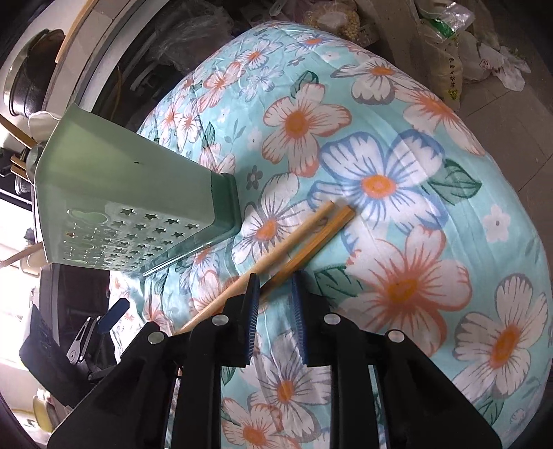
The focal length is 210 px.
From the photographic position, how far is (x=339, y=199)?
0.111 meters

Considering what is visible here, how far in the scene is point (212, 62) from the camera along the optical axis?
238 mm

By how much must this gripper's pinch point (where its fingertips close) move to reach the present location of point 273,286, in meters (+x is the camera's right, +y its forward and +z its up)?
(-0.002, -0.007, 0.002)

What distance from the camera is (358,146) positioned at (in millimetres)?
105

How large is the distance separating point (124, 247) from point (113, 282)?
0.219 meters

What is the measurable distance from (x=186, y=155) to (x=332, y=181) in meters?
0.185

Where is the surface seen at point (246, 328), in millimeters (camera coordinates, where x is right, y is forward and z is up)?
(-11, 79, -40)

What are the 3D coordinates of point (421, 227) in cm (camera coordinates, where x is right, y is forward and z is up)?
(6.9, 8.3, 0.0)

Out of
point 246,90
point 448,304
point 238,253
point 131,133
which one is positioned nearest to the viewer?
point 448,304

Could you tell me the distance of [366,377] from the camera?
0.049 meters

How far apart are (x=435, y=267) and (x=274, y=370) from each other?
0.107 metres

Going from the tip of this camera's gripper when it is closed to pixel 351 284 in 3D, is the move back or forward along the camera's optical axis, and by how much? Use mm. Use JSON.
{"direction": "back", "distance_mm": 30}

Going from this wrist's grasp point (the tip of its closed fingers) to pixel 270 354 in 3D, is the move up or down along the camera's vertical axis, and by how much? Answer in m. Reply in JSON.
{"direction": "down", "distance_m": 0.041}

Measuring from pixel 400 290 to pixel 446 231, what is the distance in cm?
3.6

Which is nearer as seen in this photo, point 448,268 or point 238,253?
point 448,268

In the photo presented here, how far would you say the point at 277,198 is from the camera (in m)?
0.137

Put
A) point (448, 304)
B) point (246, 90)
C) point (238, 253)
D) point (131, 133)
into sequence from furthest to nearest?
point (246, 90) > point (238, 253) > point (131, 133) > point (448, 304)

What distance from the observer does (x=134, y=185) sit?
99 millimetres

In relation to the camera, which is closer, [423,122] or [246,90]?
[423,122]

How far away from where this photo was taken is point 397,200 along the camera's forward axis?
0.091 metres

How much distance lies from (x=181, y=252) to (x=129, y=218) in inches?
3.06

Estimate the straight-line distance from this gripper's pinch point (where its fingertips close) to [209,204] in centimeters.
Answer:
7.4

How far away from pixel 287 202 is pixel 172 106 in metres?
0.276

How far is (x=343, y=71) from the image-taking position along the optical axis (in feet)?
0.399

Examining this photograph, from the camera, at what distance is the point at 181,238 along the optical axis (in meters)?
0.159

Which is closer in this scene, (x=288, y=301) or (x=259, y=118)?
(x=288, y=301)

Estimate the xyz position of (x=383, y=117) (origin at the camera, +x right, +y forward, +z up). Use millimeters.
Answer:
(63, 99, 64)
